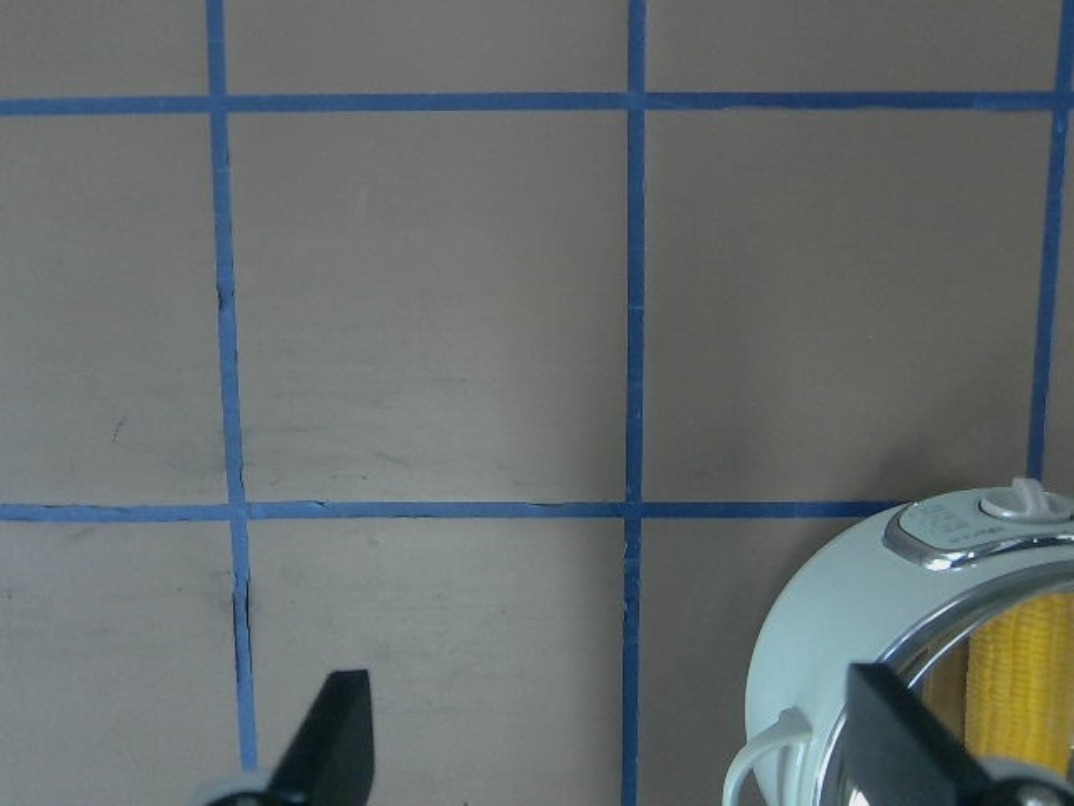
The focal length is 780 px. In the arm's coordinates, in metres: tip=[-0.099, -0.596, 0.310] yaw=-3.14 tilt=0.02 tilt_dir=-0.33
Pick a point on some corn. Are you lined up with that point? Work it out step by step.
Corn: pixel (1019, 679)
Going straight down, the gripper lands at: (571, 450)
Gap right in the image ~ 0.220 m
Gap up in the image ~ -0.102 m
Image right, in the arm's axes = (cos(yaw), sin(yaw)) = (cos(-3.14), sin(-3.14)) = (-1.000, -0.002)
Image up, in the arm's axes = (-sin(yaw), cos(yaw)) = (0.002, -1.000)
Move = gap right * image right + gap up * image up = 0.220 * (-1.000, -0.002) + (-0.102) * (0.002, -1.000) = (-0.220, 0.102) m
New position = tip + move = (-0.099, -0.596) + (-0.220, 0.102) = (-0.319, -0.494) m
Length of the move = sqrt((-0.220)**2 + 0.102**2) = 0.242 m
Lined up (within 0.02 m)? 0.242 >= 0.02, so no
